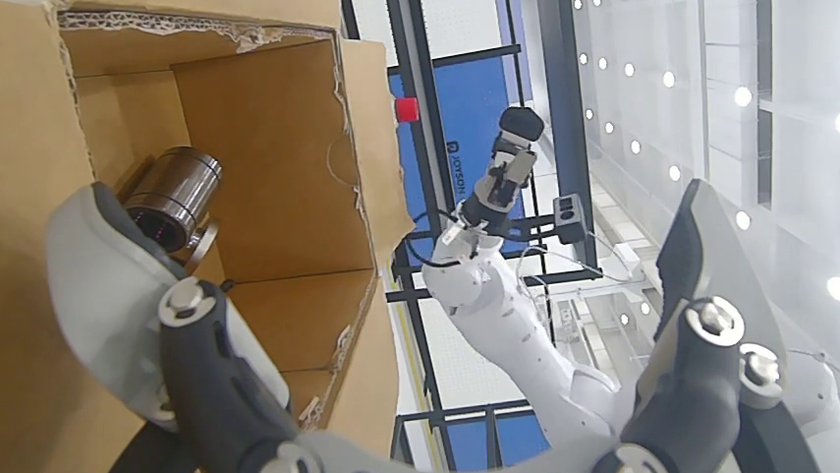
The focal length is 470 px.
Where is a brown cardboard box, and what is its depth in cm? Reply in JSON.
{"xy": [188, 18], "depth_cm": 18.1}
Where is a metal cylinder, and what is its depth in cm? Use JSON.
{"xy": [170, 199], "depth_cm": 32.8}
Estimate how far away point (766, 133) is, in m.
5.059
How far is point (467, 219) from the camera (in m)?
0.598
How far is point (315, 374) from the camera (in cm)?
31.0
